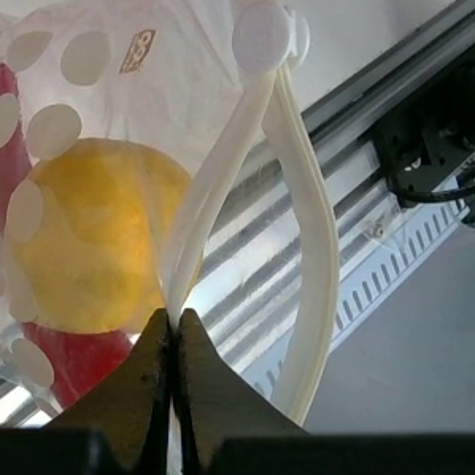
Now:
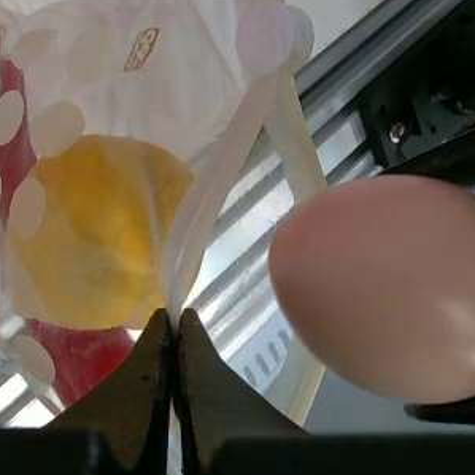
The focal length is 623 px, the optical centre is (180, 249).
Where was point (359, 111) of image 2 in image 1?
[373, 141]
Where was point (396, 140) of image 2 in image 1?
[408, 168]
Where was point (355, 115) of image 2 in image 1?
[368, 144]
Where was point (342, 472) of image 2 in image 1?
on the gripper
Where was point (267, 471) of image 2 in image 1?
on the gripper
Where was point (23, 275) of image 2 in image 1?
moved
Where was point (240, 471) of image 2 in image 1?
on the gripper
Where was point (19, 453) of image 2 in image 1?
on the gripper
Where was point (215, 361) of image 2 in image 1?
on the gripper
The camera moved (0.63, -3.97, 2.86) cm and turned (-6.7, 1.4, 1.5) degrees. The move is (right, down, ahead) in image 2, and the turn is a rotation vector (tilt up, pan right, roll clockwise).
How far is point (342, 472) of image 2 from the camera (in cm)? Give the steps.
Match in image 1: it moves with the camera, so can't triangulate
Depth by eye ≈ 3.4 cm
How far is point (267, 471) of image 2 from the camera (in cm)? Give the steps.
Match in image 1: it moves with the camera, so can't triangulate
Depth by eye ≈ 3.4 cm
